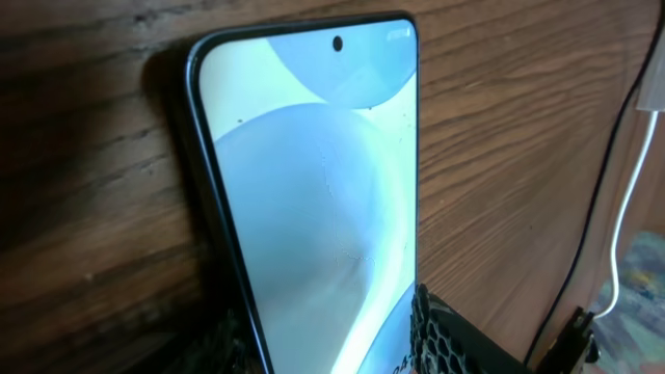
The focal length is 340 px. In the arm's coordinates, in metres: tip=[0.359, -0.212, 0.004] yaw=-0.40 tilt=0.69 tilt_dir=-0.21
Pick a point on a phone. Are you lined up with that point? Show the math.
Phone: pixel (301, 88)
Where the gripper would land if lowered straight down: (330, 307)
Gap right in the image ≈ -0.006 m
Gap up in the image ≈ 0.060 m
Image right, in the arm's axes = (cos(yaw), sin(yaw)) = (cos(-0.40), sin(-0.40)) = (0.921, -0.389)
Image up, in the arm's axes = (-sin(yaw), cos(yaw)) = (0.389, 0.921)
Move = gap right * image right + gap up * image up = -0.006 * (0.921, -0.389) + 0.060 * (0.389, 0.921) = (0.018, 0.058) m
Goal = tip + move = (0.359, -0.212) + (0.018, 0.058) = (0.377, -0.154) m
Distance to move = sqrt(0.018^2 + 0.058^2) = 0.061 m
Lined up (within 0.02 m)? 0.061 >= 0.02, so no
